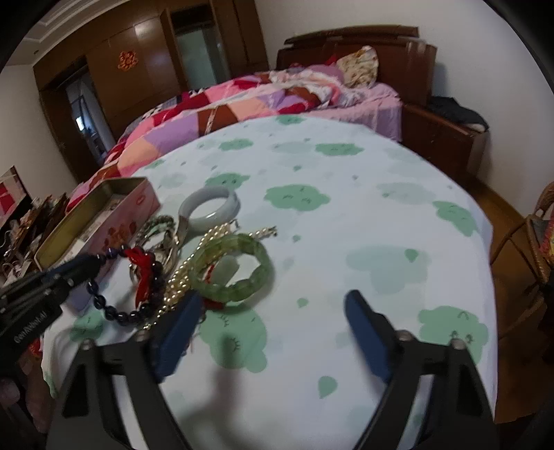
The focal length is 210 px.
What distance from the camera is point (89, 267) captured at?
136mm

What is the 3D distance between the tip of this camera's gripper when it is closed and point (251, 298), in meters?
0.028

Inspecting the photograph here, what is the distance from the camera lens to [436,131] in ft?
2.698

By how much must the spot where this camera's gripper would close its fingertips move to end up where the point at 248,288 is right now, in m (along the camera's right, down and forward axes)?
(-0.016, -0.001, 0.013)

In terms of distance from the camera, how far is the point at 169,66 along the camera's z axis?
6.706ft

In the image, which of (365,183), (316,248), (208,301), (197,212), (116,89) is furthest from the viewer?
(116,89)

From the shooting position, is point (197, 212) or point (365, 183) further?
point (197, 212)

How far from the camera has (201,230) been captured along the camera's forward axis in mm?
212

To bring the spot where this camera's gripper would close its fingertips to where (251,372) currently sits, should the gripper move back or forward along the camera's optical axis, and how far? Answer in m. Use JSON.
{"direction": "back", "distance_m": 0.018}

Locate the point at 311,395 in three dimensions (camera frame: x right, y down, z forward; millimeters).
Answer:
(23, 91, 94)

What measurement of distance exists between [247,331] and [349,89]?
137.7 centimetres

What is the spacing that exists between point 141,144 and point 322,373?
3.240ft

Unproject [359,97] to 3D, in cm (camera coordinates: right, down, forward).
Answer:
(52.3, -81.4, 96.2)

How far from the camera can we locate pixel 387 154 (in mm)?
246

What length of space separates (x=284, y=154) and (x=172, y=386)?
0.307 m

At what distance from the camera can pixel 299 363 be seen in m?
0.111

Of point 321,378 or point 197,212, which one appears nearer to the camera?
point 321,378

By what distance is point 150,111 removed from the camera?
5.053 feet

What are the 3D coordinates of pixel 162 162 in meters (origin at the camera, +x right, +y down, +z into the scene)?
(-0.224, -0.155, 0.383)

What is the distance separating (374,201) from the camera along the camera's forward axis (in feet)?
0.631

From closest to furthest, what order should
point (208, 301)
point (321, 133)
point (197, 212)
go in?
1. point (208, 301)
2. point (197, 212)
3. point (321, 133)

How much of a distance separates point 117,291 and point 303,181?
245 millimetres

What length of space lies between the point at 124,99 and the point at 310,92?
280.8 cm

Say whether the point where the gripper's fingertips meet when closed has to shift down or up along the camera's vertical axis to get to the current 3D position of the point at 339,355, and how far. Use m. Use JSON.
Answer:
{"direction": "down", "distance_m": 0.035}

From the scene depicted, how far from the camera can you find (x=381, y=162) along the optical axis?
0.235 meters

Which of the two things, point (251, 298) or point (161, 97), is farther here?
point (161, 97)

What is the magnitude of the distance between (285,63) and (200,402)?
2860 mm
